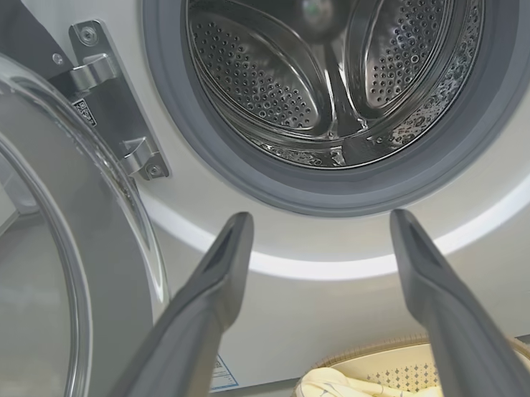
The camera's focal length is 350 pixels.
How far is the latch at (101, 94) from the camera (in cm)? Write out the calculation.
Real size ≈ 12.5 cm
Edge pixels: (71, 26), (136, 173)
Apparent size = √((136 − 71)² + (173 − 26)²) = 161 px
Distance = focal length × real size ÷ apparent size = 350 × 12.5 ÷ 161 = 27.2 cm
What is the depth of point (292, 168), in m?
0.39
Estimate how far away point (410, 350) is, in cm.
42.4
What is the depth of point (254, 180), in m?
0.36
